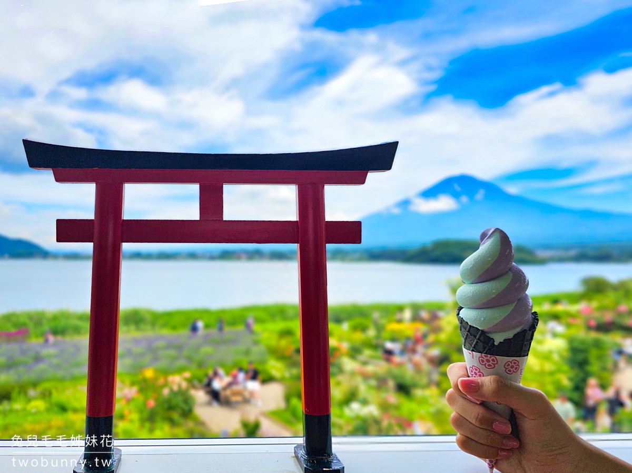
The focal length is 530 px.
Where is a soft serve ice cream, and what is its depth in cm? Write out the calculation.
Pixel: (496, 315)
Edges: (490, 228), (492, 470)
Span in the image = sqrt((492 - 490)^2 + (470 - 228)^2) = 242 px
True span: about 19.2 cm
Depth = focal length * true span / span in the image = 530 * 19.2 / 242 = 42.0 cm
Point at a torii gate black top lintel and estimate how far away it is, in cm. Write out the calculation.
Pixel: (212, 162)
Edges: (28, 157), (392, 160)
Span in the image = sqrt((392 - 28)^2 + (160 - 157)^2) = 364 px
True span: about 34.0 cm
Depth = focal length * true span / span in the image = 530 * 34.0 / 364 = 49.5 cm
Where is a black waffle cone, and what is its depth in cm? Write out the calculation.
Pixel: (487, 342)
Edges: (461, 336), (531, 341)
Span in the image = sqrt((531 - 461)^2 + (341 - 336)^2) = 70 px
True span: about 5.6 cm
Depth = focal length * true span / span in the image = 530 * 5.6 / 70 = 42.4 cm
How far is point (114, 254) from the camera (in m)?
0.486
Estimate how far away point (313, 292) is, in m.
0.492
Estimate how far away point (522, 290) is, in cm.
41.3
